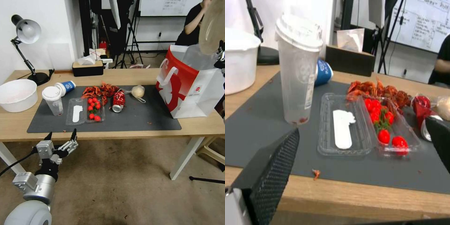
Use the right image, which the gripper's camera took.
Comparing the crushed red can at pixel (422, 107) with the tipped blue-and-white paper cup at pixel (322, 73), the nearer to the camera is the crushed red can.
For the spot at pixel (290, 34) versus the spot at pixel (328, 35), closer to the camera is the spot at pixel (290, 34).
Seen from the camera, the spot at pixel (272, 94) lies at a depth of 43 cm.
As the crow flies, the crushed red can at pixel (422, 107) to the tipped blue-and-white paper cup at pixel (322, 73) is 31 cm.
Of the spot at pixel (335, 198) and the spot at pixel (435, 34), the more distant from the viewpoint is the spot at pixel (435, 34).
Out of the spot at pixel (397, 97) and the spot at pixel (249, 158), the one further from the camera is the spot at pixel (397, 97).
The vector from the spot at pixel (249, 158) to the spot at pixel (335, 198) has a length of 15 cm.
